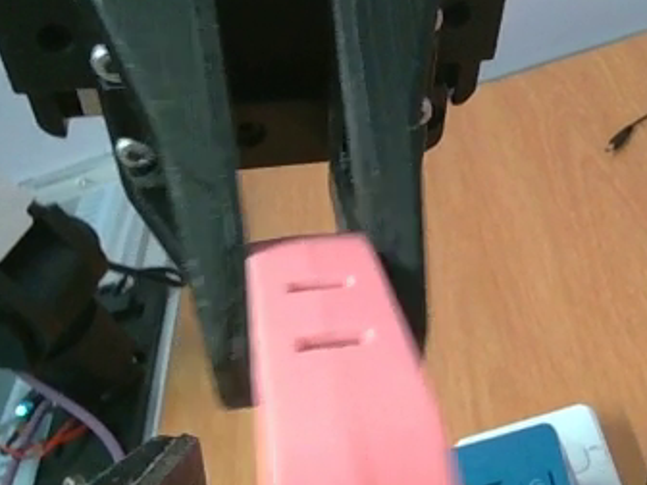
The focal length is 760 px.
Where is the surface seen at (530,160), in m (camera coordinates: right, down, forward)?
(0.164, -0.065, 0.583)

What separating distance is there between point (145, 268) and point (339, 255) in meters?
0.596

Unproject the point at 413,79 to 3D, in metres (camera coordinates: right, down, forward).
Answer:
(0.013, -0.024, 0.112)

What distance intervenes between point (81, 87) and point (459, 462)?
23.9 centimetres

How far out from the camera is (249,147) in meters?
0.163

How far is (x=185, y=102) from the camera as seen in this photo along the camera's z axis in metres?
0.107

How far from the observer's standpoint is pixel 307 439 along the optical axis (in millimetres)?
68

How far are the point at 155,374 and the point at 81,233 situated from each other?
0.125 metres

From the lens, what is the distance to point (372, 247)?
0.337 ft

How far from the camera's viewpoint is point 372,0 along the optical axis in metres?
0.116

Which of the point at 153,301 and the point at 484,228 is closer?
the point at 484,228

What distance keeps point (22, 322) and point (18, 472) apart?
0.408 ft

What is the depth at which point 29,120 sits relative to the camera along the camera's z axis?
800 mm

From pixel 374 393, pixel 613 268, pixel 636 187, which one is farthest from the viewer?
pixel 636 187

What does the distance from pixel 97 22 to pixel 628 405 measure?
38.1 cm

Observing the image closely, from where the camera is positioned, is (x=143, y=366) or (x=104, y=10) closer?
(x=104, y=10)

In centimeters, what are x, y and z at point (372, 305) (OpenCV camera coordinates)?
(0.6, 0.7, 8.7)

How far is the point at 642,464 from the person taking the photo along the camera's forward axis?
0.385 m

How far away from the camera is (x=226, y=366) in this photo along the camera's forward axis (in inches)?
3.91

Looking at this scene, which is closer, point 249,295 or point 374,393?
point 374,393

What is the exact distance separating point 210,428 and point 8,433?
15.9cm

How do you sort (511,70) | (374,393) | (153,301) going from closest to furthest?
1. (374,393)
2. (153,301)
3. (511,70)

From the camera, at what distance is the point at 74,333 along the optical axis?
52.0 centimetres
